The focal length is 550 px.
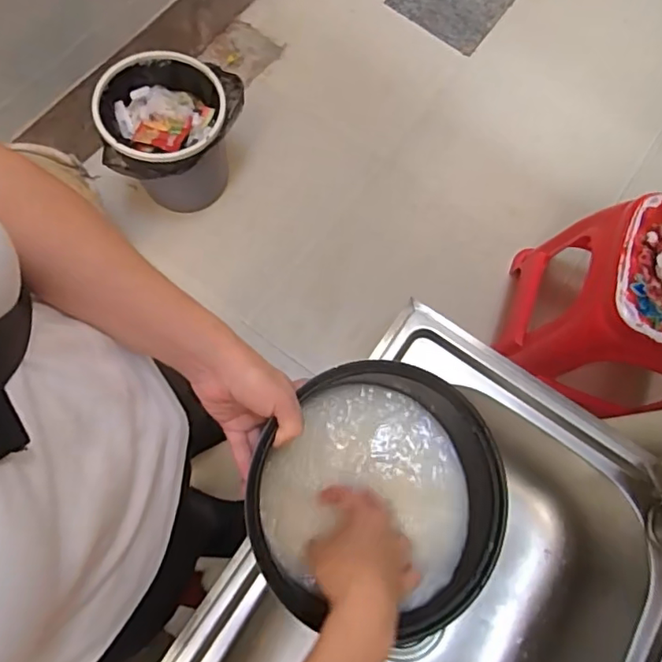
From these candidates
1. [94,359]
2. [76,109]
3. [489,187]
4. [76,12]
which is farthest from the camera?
[489,187]

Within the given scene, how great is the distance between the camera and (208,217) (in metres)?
1.363

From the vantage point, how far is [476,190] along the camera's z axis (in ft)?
4.630

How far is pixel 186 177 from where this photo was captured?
1.281 metres

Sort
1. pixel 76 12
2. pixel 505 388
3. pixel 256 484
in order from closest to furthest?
pixel 256 484 < pixel 505 388 < pixel 76 12

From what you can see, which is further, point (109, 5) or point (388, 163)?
point (388, 163)

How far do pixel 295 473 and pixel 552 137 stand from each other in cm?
127.2

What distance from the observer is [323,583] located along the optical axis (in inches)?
14.86

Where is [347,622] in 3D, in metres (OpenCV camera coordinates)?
(0.010, 0.179, 0.352)

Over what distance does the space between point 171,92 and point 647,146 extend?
1.181 meters

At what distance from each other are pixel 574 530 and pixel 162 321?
1.800ft

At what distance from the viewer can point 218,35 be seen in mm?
1442

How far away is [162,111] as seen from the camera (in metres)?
1.193

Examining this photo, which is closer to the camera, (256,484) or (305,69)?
(256,484)

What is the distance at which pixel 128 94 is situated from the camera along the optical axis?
1.162m

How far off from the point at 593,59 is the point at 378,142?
64.4cm

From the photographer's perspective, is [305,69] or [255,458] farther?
[305,69]

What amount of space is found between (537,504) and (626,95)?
1250mm

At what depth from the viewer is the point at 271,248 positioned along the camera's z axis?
4.506ft

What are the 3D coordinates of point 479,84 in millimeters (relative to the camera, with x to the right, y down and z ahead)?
(409, -679, 1467)

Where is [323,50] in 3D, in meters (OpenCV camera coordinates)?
(-0.021, -0.778, 1.480)

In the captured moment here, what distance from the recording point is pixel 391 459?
0.517 meters

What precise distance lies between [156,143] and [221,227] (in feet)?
0.891
